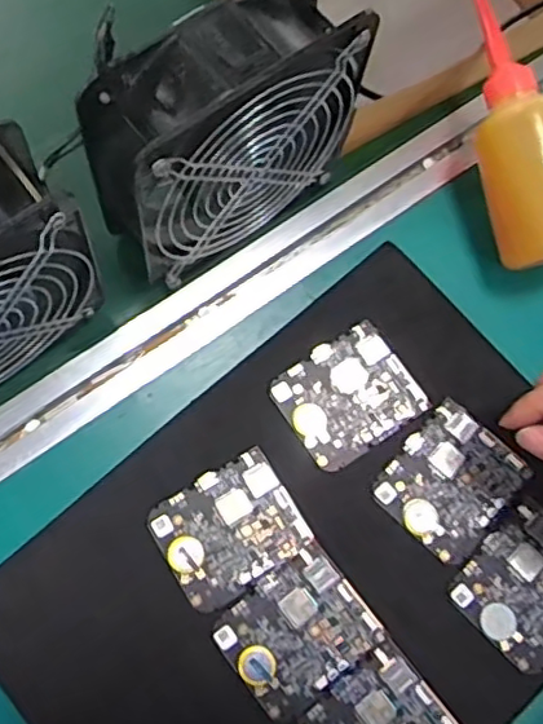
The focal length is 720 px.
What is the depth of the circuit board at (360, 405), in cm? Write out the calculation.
Endpoints: (293, 431), (399, 358)
Physical span ≈ 7.7 cm
Span in the image = √((399 - 293)² + (431 - 358)²) = 129 px
Distance from the camera = focal length · physical span / span in the image = 720 · 7.7 / 129 = 43.0 cm
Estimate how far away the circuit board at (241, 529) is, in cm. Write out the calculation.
Endpoints: (169, 567), (288, 491)
Physical span ≈ 8.0 cm
Span in the image = √((288 - 169)² + (567 - 491)²) = 141 px
Distance from the camera = focal length · physical span / span in the image = 720 · 8.0 / 141 = 40.9 cm
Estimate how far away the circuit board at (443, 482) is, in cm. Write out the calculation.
Endpoints: (495, 435), (410, 534)
Physical span ≈ 7.7 cm
Span in the image = √((495 - 410)² + (534 - 435)²) = 130 px
Distance from the camera = focal length · physical span / span in the image = 720 · 7.7 / 130 = 42.6 cm
